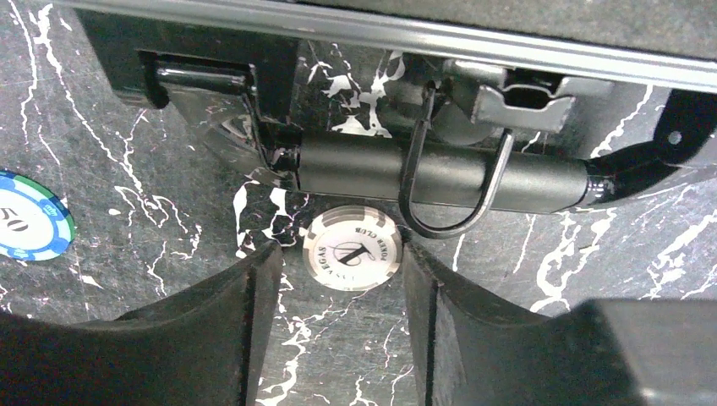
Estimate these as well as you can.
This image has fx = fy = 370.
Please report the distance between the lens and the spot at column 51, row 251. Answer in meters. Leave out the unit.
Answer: 0.145
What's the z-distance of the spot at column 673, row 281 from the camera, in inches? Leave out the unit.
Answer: 6.7
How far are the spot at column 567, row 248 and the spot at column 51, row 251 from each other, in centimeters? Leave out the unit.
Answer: 21.4
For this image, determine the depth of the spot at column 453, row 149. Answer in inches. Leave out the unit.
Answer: 4.2
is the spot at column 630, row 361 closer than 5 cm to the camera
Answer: Yes
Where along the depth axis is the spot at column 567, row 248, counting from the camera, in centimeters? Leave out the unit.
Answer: 15.7
